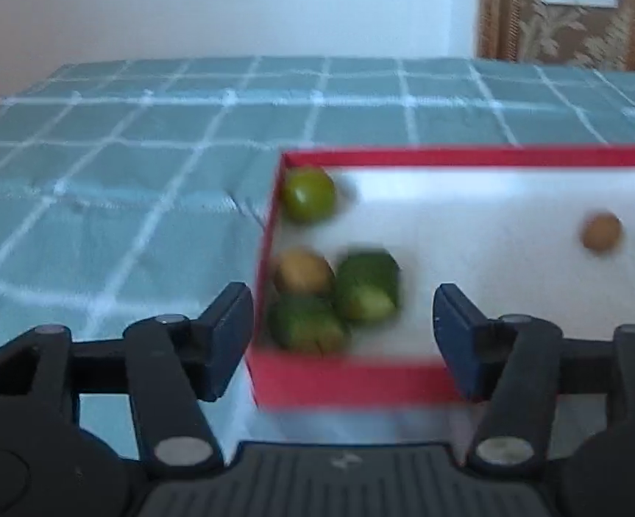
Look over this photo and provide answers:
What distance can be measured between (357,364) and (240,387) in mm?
61

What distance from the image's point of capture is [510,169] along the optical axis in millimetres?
353

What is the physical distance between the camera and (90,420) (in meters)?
0.213

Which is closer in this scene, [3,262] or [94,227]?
[3,262]

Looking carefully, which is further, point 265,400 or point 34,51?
point 34,51

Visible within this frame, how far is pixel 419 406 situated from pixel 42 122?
0.463 metres

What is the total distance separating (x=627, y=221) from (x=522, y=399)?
308 mm

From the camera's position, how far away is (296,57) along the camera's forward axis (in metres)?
0.660

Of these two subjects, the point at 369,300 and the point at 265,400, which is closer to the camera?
the point at 265,400

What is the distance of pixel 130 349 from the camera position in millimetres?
93

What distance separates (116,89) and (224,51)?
0.325 meters

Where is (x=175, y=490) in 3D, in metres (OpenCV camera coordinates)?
(-0.017, 0.028, 0.059)

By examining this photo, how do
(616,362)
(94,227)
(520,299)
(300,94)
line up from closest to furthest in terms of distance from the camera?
1. (616,362)
2. (520,299)
3. (94,227)
4. (300,94)

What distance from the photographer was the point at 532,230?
0.322 m

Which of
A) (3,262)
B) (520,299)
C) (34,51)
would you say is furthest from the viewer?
(34,51)

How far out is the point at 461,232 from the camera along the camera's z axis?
32.3cm

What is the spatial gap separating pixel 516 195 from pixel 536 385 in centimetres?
29.9

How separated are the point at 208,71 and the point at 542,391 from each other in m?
0.619

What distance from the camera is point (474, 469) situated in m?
0.064

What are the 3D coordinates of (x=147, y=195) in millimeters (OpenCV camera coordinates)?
(-120, -42, 372)

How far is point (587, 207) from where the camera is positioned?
0.340 m

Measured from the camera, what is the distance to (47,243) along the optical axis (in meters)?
0.322

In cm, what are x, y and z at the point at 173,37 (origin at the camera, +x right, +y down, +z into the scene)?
(-23.9, -34.9, 81.6)
